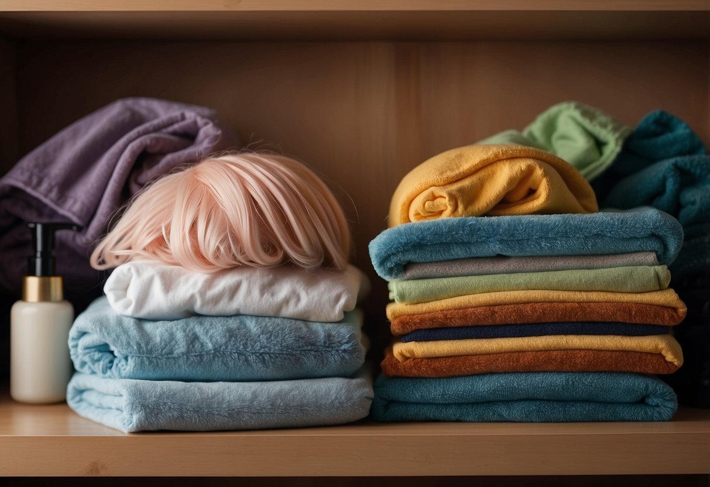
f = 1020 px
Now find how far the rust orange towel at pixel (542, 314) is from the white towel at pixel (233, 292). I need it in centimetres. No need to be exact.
33

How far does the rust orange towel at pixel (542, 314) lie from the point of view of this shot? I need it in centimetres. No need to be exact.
108

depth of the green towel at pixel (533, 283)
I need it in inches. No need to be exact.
43

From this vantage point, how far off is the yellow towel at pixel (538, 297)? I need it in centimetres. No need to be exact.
108

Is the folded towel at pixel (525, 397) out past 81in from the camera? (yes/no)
no

